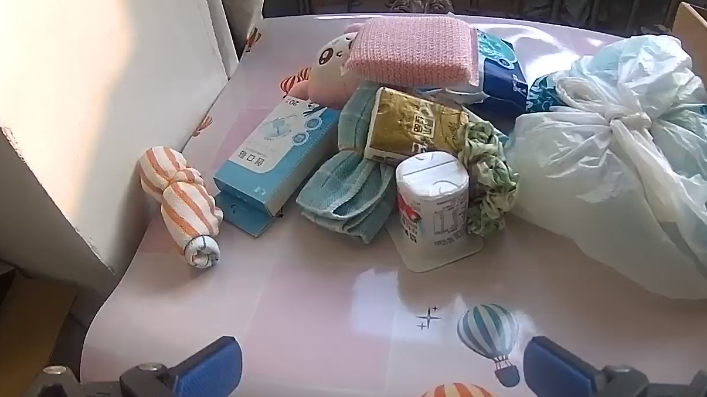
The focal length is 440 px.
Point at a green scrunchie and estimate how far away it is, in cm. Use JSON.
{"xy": [494, 181], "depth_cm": 27.3}
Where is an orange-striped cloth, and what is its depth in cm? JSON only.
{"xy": [191, 213], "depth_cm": 30.1}
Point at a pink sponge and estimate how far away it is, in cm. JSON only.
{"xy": [422, 49], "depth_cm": 32.7}
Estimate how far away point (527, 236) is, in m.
0.322
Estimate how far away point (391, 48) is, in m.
0.328
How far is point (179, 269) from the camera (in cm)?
31.8
